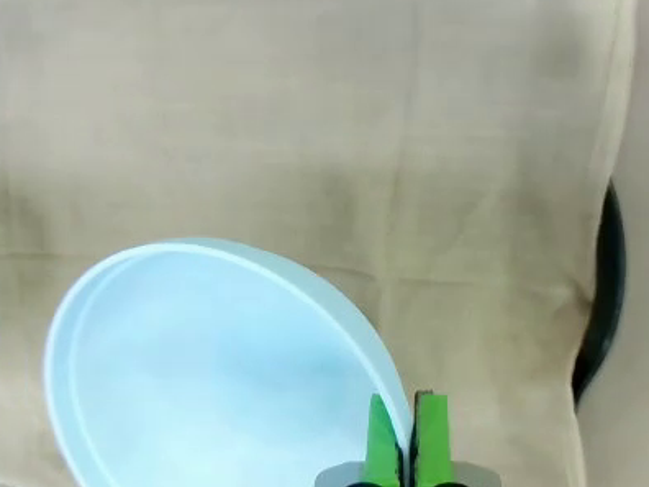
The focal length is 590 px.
Compare pixel (79,332) with pixel (577,89): which one is closer to the camera?
A) pixel (577,89)
B) pixel (79,332)
B) pixel (79,332)
What depth would a depth sensor at the camera report for pixel (377,486)?
A) 5.7 cm
B) 3.1 cm
C) 20.1 cm
D) 10.7 cm
D) 10.7 cm
How much distance lies between pixel (161,312) and pixel (577,89), point to point?
A) 41.3 cm
B) 18.5 cm
C) 27.7 cm
B) 18.5 cm
Which is closer to the camera if you compare pixel (161,312) and pixel (438,328)?
A) pixel (161,312)
B) pixel (438,328)
A) pixel (161,312)
does pixel (589,223) sit closer to the lens than pixel (295,145) does
A) Yes
B) No
A) Yes
If you measured straight from pixel (589,223) to pixel (79,332) with a ruler, what would you get?
A) 36.5 cm
B) 66.6 cm
C) 19.9 cm
D) 121.8 cm
C) 19.9 cm
